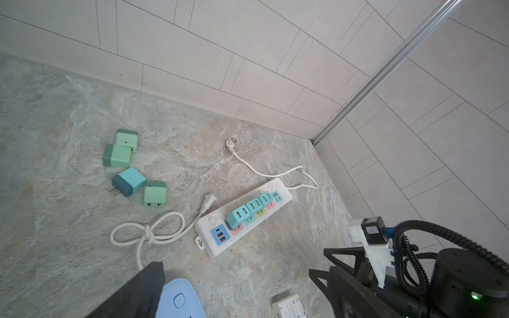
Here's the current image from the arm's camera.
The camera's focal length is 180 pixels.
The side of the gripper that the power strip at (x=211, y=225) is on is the left.
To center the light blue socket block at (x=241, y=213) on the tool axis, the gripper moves 1.3 centimetres to the left and 16.1 centimetres down.
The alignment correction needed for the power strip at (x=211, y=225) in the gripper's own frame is 7.5 centimetres to the left and 18.3 centimetres down.
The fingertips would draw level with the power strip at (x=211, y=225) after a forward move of 21.6 centimetres.
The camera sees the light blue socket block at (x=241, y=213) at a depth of 36.9 centimetres.
